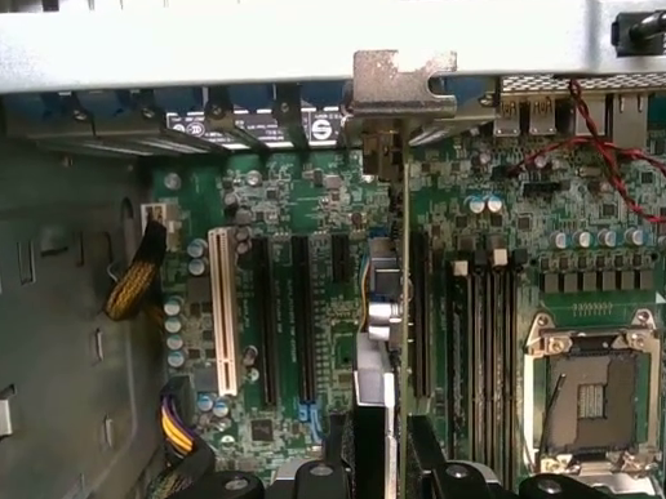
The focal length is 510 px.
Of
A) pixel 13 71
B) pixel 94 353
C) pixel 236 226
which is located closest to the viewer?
pixel 13 71

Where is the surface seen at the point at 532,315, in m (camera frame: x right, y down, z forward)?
(0.108, 0.035, 0.273)

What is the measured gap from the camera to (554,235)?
264 millimetres

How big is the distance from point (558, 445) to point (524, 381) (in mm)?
42

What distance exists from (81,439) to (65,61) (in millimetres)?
148

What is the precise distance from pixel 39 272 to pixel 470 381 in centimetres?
21.2

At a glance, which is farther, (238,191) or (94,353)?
(238,191)

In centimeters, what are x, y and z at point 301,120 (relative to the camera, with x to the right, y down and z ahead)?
(-1.0, -4.0, 15.6)

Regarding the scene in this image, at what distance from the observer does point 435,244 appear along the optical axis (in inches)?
10.56

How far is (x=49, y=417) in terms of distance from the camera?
173mm

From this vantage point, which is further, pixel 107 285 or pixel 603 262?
pixel 603 262

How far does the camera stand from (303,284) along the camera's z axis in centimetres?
25.9

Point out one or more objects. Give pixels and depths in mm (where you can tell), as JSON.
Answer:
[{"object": "motherboard", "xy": [314, 199], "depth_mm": 264}, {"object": "CPU socket", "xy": [596, 401], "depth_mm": 280}, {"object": "gpu", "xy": [403, 261]}]

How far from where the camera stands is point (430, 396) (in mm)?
275

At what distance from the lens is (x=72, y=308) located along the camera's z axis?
0.193 meters

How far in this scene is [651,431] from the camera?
283 mm

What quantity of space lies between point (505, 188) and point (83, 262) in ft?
0.668

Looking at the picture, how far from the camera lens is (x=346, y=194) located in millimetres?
264
